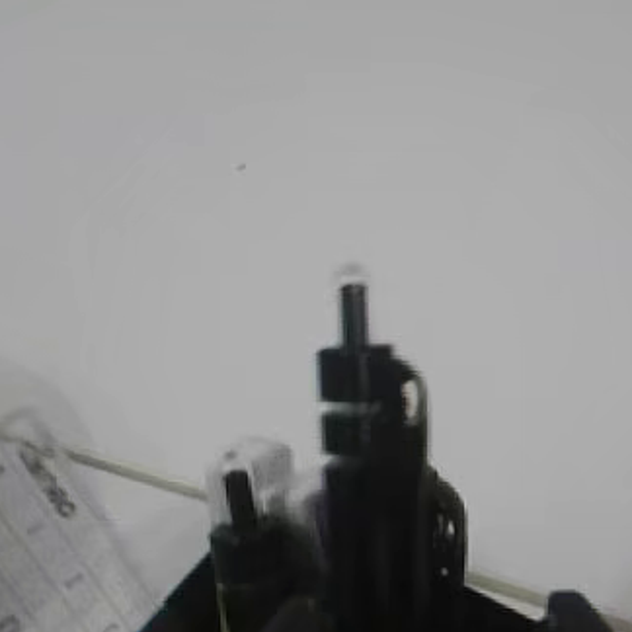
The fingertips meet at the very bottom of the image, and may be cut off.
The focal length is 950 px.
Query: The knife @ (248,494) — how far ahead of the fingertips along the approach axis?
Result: 3.2 cm.
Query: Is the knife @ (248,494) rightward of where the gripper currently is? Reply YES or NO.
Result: NO.
